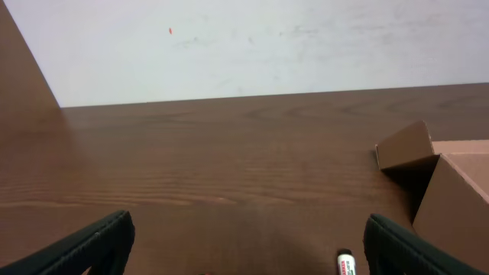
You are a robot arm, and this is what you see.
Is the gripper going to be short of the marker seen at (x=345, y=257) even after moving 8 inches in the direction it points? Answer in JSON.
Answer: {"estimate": false}
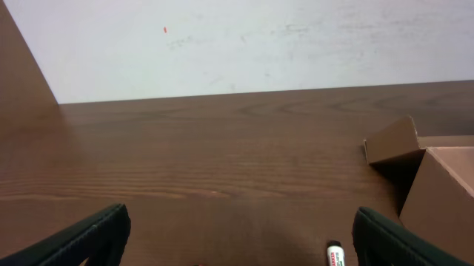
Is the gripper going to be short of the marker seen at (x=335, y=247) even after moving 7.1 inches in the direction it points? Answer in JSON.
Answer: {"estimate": false}
